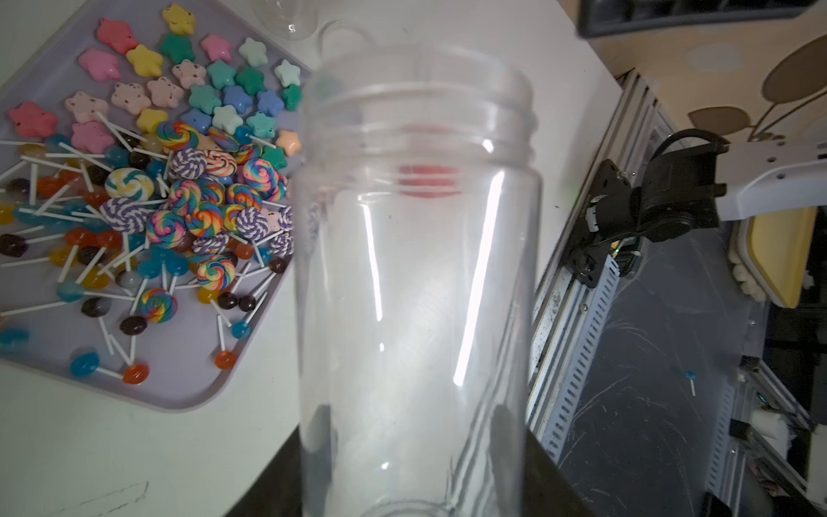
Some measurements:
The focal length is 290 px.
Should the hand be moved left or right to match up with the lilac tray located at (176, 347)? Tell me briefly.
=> Looks like left.
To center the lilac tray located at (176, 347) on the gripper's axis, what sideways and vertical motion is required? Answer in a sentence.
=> Go 193 millimetres to the left and 80 millimetres down.
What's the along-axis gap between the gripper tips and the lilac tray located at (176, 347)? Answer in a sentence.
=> That'd be 117 millimetres.
